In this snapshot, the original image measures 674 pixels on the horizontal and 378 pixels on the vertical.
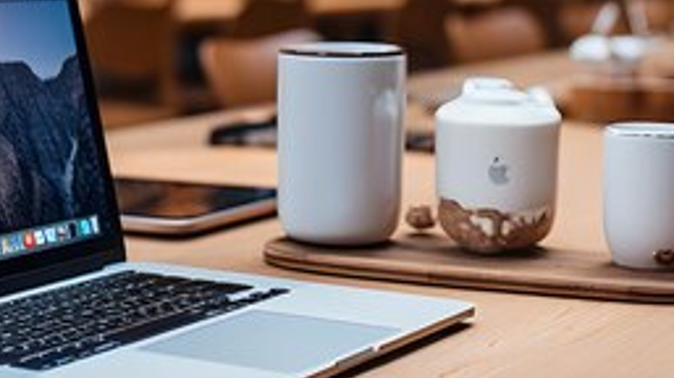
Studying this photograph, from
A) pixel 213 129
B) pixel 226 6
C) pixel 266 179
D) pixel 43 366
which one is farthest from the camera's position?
pixel 226 6

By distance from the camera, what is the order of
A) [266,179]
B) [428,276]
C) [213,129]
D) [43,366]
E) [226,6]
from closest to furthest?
[43,366], [428,276], [266,179], [213,129], [226,6]

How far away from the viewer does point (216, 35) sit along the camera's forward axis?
20.4 feet

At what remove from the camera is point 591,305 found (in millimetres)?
1352

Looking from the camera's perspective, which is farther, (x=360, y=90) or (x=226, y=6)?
(x=226, y=6)

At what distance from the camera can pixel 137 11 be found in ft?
17.3

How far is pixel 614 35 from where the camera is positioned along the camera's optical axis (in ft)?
9.35

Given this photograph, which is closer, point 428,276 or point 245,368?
point 245,368

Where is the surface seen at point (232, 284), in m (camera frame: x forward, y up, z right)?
(1.33, -0.07, -0.07)

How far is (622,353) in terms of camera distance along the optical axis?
1.20m

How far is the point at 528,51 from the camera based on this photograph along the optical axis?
429cm

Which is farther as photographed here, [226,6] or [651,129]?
[226,6]

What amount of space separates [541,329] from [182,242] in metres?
0.41

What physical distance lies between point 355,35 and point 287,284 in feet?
20.0

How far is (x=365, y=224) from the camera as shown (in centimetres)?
148

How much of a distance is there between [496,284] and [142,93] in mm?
4633

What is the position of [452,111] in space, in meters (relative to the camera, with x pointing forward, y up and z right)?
(1.47, 0.06, 0.09)

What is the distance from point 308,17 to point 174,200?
3933 millimetres

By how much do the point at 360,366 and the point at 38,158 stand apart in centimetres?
34

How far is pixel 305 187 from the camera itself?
1476mm

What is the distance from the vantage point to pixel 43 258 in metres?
1.32

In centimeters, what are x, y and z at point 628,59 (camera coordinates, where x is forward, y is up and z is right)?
(250, 17, 39)

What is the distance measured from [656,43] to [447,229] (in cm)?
261
